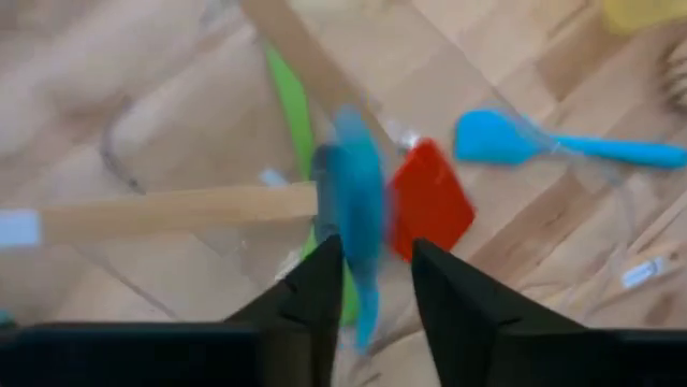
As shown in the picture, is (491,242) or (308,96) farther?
(491,242)

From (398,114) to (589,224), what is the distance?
18.2 centimetres

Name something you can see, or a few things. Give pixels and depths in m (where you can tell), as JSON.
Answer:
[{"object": "slim green utensil", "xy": [290, 108], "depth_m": 0.232}, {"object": "blurred blue silicone spatula", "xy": [356, 216]}]

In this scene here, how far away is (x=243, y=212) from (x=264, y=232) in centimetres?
5.9

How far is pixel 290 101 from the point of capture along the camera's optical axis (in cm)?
23.2

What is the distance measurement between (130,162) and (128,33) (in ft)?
0.261

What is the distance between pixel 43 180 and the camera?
0.205 metres

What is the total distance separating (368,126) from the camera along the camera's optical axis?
0.243m

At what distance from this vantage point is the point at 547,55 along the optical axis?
26.8 cm

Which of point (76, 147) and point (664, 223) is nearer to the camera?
point (76, 147)

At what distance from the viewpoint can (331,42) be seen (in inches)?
9.31

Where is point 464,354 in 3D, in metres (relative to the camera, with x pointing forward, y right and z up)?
(0.070, 0.024, -0.032)

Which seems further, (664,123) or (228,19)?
(664,123)

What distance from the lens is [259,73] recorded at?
8.97 inches

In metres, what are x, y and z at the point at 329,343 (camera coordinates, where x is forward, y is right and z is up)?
(0.078, -0.004, -0.033)

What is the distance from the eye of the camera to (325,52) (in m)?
0.236

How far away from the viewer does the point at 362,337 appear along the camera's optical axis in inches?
9.55

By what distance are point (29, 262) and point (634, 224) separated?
1.439ft
